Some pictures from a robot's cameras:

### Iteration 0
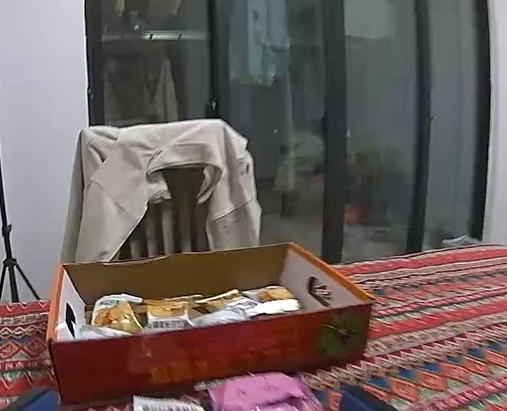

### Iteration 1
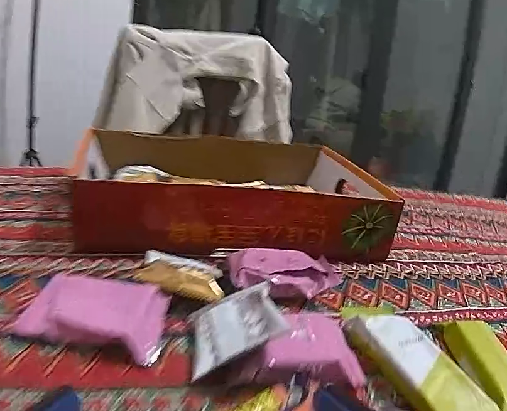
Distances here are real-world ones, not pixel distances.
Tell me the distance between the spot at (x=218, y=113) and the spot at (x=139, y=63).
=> 0.9ft
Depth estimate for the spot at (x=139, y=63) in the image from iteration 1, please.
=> 4.0ft
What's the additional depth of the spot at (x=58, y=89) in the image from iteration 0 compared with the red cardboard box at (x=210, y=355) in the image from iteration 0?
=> 4.3ft
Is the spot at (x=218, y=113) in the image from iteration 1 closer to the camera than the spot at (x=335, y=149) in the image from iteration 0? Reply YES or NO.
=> YES
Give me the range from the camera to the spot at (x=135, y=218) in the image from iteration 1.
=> 1.3ft
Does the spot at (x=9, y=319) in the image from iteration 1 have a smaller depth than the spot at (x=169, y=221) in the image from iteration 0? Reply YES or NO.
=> YES
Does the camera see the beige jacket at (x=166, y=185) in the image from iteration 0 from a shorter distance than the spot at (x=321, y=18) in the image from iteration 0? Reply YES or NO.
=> YES
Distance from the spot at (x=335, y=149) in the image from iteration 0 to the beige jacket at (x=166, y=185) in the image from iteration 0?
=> 4.0ft
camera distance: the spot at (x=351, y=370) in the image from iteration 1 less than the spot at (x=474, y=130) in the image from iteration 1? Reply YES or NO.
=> YES
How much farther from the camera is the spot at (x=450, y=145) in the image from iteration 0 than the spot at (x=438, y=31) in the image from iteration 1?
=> 1.3ft
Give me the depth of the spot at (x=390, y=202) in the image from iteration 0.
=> 8.4ft
